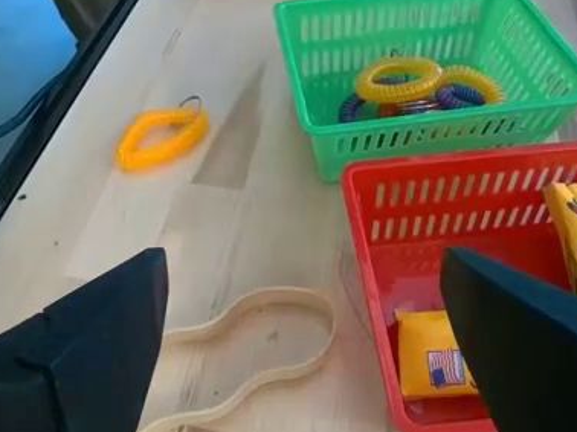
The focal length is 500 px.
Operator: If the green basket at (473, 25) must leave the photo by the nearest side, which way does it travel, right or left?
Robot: right
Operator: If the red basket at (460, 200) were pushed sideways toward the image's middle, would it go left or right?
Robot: left
